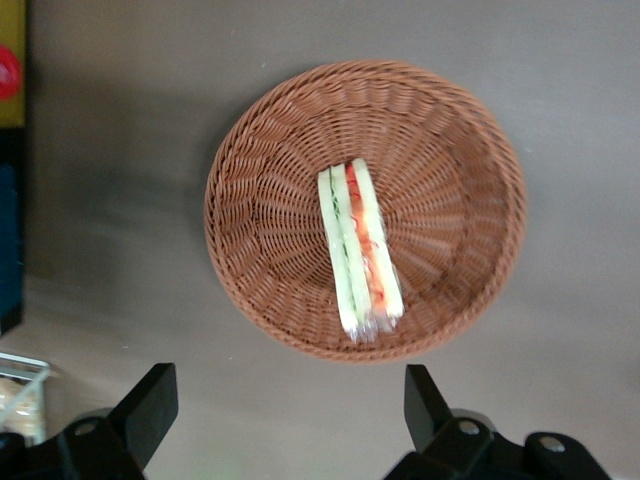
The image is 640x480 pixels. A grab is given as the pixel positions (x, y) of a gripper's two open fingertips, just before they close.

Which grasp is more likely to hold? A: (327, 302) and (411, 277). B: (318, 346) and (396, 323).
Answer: A

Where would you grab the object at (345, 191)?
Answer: [[316, 290], [412, 255]]

